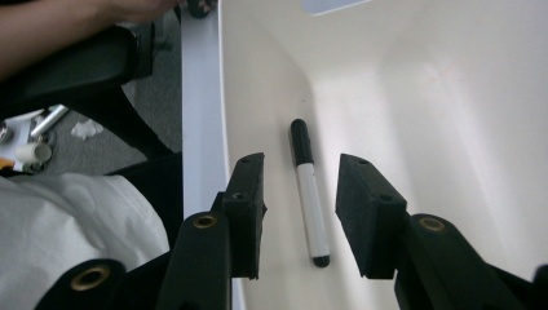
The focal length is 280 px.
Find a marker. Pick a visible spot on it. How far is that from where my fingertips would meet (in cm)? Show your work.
Where the fingertips would meet: pixel (296, 171), depth ≈ 11.2 cm
Marker: pixel (314, 226), depth ≈ 23.5 cm
Forward = object depth − fingertip depth = 23.5 − 11.2 = 12.3 cm
Right of the fingertips ≈ 2.5 cm
Down from the fingertips ≈ 5.3 cm
Distance = √(forward² + right² + down²) = √(12.3² + 2.5² + 5.3²) = 13.6 cm
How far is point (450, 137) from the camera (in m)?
0.24
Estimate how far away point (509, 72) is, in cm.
19.3
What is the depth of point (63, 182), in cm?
41.9
